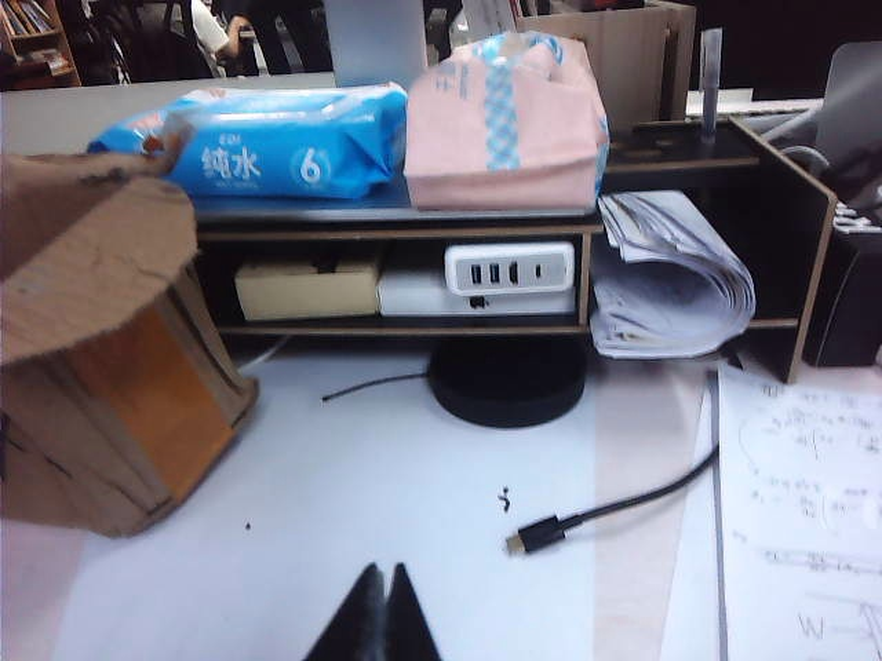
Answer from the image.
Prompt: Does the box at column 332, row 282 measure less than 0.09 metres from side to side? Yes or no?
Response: yes

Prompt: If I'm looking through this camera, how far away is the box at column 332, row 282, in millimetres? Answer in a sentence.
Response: The box at column 332, row 282 sits 408 millimetres from the camera.

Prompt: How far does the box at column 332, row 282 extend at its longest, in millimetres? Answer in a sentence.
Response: The overall length of the box at column 332, row 282 works out to 93 millimetres.

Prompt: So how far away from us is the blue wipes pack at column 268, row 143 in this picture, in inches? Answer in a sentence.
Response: Looking through the camera, the blue wipes pack at column 268, row 143 is about 14.8 inches away.

